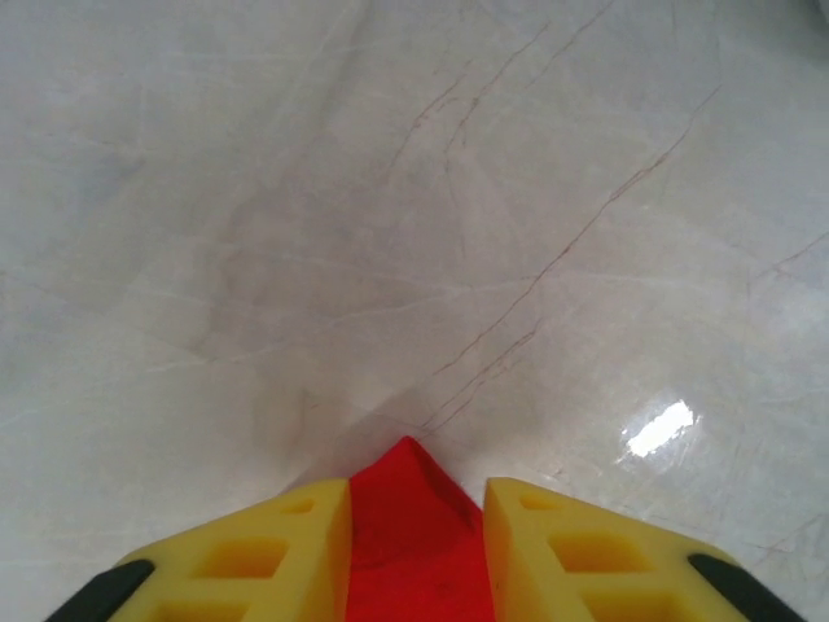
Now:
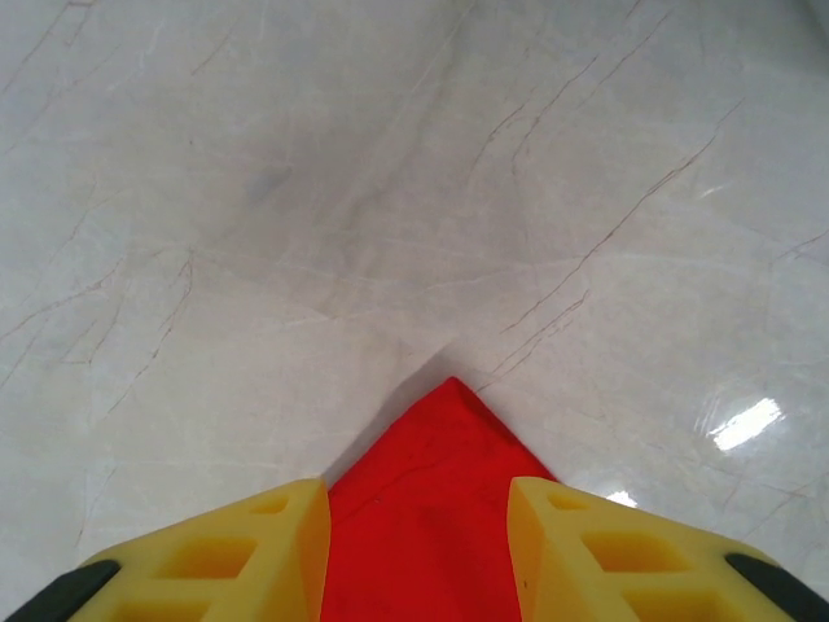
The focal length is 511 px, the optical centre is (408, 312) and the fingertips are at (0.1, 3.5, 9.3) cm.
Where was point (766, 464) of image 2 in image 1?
[742, 517]
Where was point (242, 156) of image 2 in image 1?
[73, 138]
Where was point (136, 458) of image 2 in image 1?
out of view
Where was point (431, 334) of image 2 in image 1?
[344, 379]
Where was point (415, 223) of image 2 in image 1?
[319, 234]
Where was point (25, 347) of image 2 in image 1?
out of view
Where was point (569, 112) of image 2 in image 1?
[515, 93]
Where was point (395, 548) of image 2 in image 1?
out of view
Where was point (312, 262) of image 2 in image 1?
[180, 286]
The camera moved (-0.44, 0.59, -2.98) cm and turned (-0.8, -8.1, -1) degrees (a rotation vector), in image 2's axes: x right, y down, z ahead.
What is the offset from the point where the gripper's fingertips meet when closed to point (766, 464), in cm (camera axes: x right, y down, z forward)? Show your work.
In image 1: (742, 517)
Lens distortion: small
Corrected for the turn = (742, 517) rotated by (0.8, 8.1, 1) degrees = (850, 538)
Shift in x = 850 - 766 = 84 px
Pixels from centre = 850 - 408 = 442 px
Depth = (focal length * move right - pixels from centre * move ahead) / shift = (511 * (-0.44) - 442 * (-2.98)) / 84 = (-224.84 - (-1317.16)) / 84 = 1092.32 / 84 = 13.0 cm
Right of the camera = (x - centre x) * depth / focal length = (766 - 408) * 13.0 / 511 = 9.1 cm
Down from the camera = (y - centre y) * depth / focal length = (464 - 312) * 13.0 / 511 = 3.9 cm
From the fingertips = (right, down, depth) - fingertips = (9.1, 3.9, 13.0) - (0.1, 3.5, 9.3) = (9.0, 0.4, 3.7) cm
Is that point where the fingertips would close? no
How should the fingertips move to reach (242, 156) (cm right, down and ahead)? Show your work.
In image 1: (73, 138)
Lens distortion: small
Corrected for the turn = (73, 138) rotated by (0.8, 8.1, 1) degrees = (170, 139)
Shift in x = 170 - 242 = -72 px
Pixels from centre = 170 - 408 = -238 px
Depth = (focal length * move right - pixels from centre * move ahead) / shift = (511 * (-0.44) - (-238) * (-2.98)) / (-72) = (-224.84 - 709.24) / (-72) = -934.08 / (-72) = 13.0 cm
Right of the camera = (x - centre x) * depth / focal length = (242 - 408) * 13.0 / 511 = -4.2 cm
Down from the camera = (y - centre y) * depth / focal length = (156 - 312) * 13.0 / 511 = -4.0 cm
From the fingertips = (right, down, depth) - fingertips = (-4.2, -4.0, 13.0) - (0.1, 3.5, 9.3) = (-4.3, -7.5, 3.7) cm
Is that point where the fingertips would close? no
